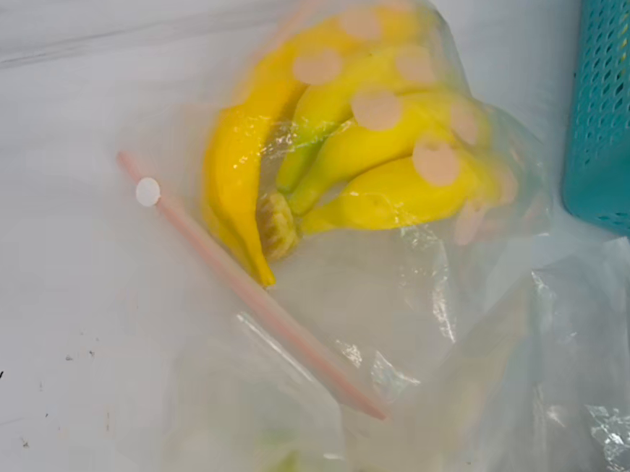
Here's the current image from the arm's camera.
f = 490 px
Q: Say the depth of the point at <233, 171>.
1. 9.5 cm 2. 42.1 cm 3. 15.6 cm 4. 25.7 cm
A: 4. 25.7 cm
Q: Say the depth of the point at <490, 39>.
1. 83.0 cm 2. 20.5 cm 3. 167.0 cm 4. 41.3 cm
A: 4. 41.3 cm
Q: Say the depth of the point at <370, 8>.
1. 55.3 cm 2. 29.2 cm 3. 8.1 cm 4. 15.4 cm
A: 2. 29.2 cm
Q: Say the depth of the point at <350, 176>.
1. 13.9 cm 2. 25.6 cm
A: 2. 25.6 cm
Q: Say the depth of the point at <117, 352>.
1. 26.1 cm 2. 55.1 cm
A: 1. 26.1 cm
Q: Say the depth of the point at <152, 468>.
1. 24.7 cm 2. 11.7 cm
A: 1. 24.7 cm
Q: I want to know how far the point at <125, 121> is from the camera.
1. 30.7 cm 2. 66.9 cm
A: 1. 30.7 cm
